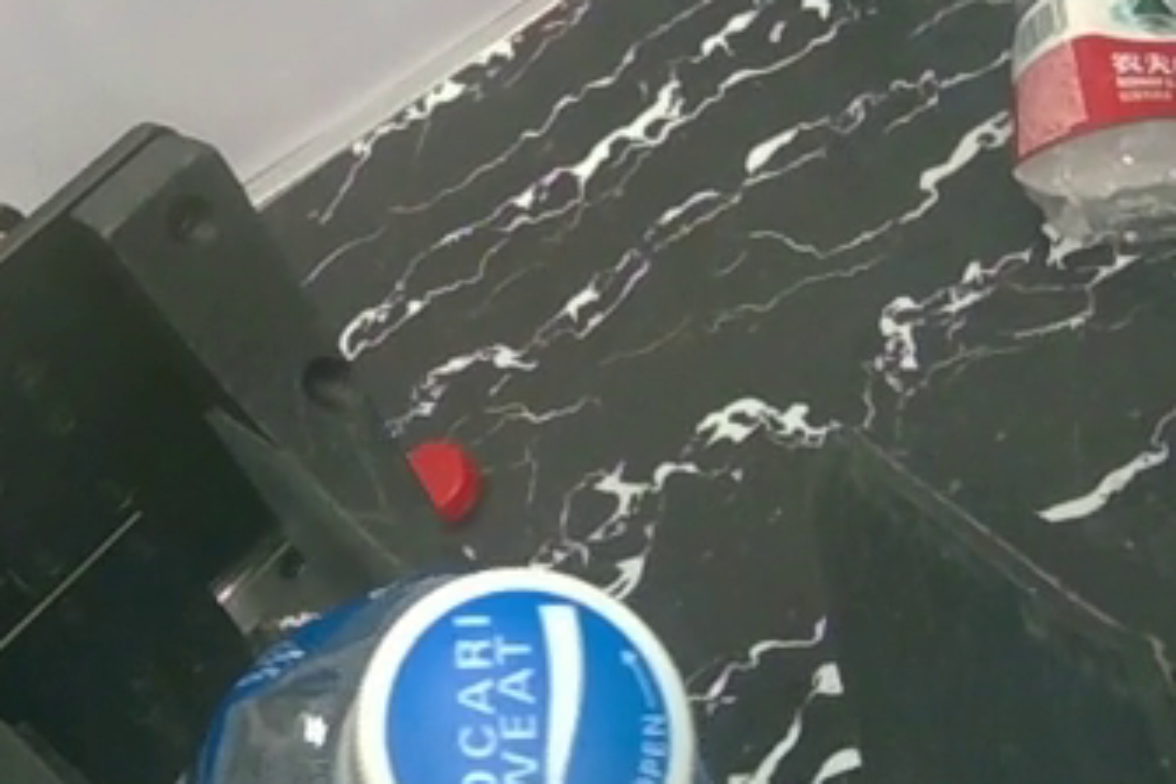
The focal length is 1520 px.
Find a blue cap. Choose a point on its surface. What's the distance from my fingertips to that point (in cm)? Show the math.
Where the fingertips would meet: at (389, 458), depth ≈ 14.9 cm
Blue cap: at (523, 719), depth ≈ 12.7 cm
Ahead = object depth − fingertip depth = 12.7 − 14.9 = -2.2 cm
Right of the fingertips ≈ 1.2 cm
Down from the fingertips ≈ 1.9 cm
Distance = √(ahead² + right² + down²) = √((-2.2)² + 1.2² + 1.9²) = 3.1 cm
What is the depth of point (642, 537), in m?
0.568
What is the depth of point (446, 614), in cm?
13.2
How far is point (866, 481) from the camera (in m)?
0.131
